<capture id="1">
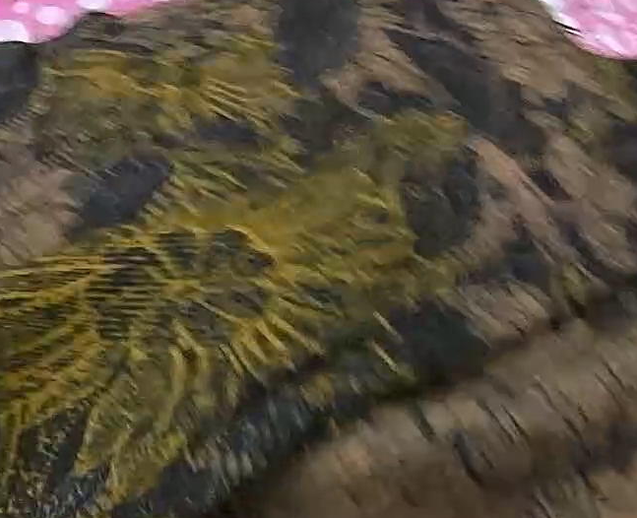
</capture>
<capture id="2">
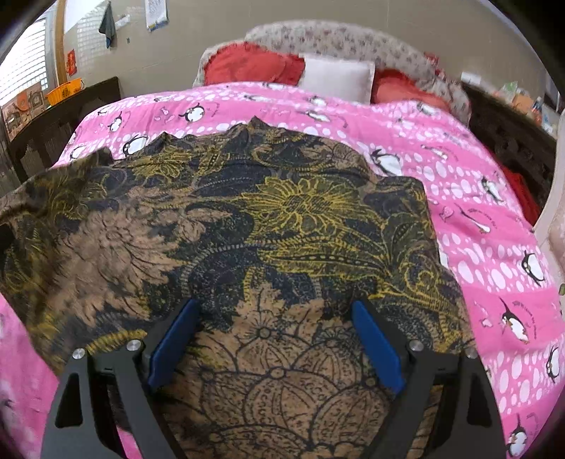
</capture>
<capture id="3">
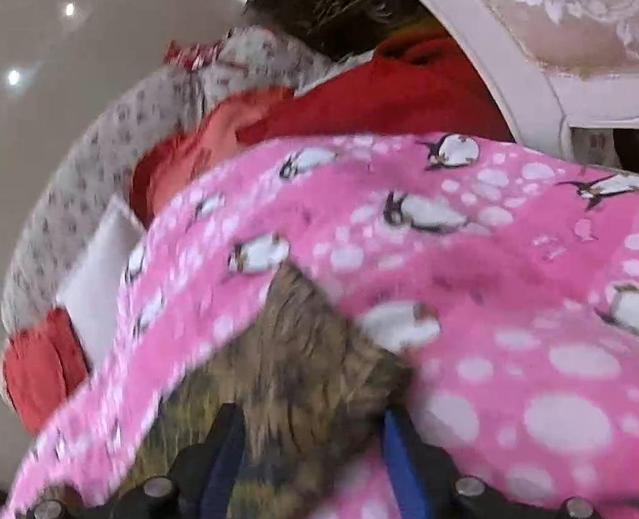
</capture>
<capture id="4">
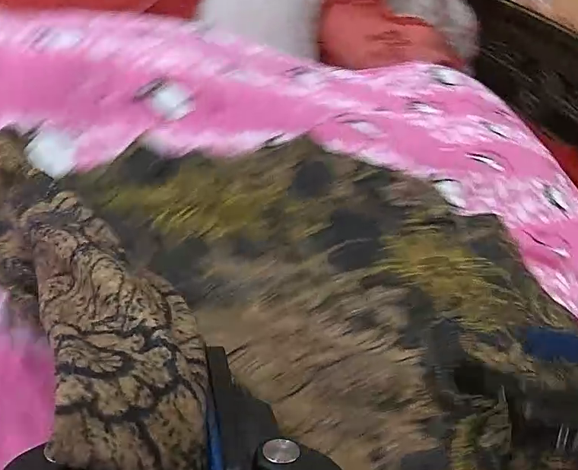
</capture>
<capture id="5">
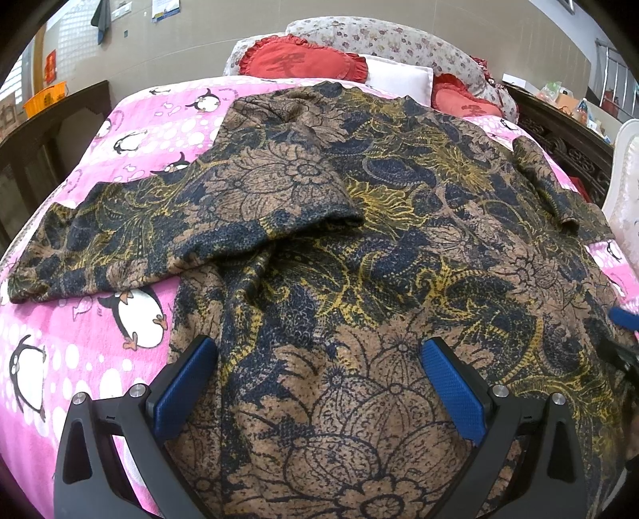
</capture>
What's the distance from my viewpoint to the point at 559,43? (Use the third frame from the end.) 16 centimeters
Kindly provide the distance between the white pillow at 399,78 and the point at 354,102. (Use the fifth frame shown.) 62 centimeters
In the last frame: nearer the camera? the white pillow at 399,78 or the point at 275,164 The point at 275,164
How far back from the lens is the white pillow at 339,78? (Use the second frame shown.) 58 centimeters
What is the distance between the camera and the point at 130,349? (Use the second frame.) 6 centimeters
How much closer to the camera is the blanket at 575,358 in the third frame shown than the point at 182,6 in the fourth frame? 65 centimeters
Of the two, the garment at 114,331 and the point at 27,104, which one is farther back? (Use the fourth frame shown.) The point at 27,104
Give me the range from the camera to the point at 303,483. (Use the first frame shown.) 13 centimeters
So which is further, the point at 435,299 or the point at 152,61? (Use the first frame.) The point at 152,61
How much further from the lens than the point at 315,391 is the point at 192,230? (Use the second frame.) 6 centimeters
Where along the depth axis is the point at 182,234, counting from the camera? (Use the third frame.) 35 centimeters
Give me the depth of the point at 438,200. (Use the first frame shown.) 20 centimeters
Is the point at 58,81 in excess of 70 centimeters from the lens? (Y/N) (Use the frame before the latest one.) N
